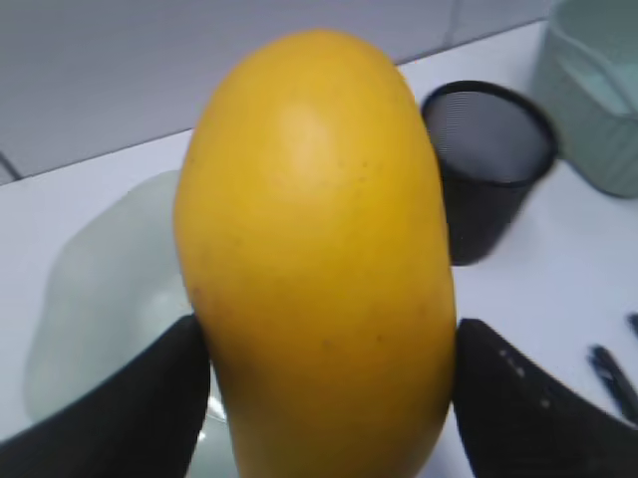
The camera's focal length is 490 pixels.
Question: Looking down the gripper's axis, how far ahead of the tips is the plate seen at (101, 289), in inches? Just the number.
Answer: 5.9

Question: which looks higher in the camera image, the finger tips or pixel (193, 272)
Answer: pixel (193, 272)

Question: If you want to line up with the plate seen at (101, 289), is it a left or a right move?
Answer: left

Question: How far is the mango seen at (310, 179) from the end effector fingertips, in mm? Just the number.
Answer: 55

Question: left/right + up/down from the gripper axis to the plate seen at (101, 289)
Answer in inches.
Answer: left by 5.1 / down by 2.5

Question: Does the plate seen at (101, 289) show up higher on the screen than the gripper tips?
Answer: yes

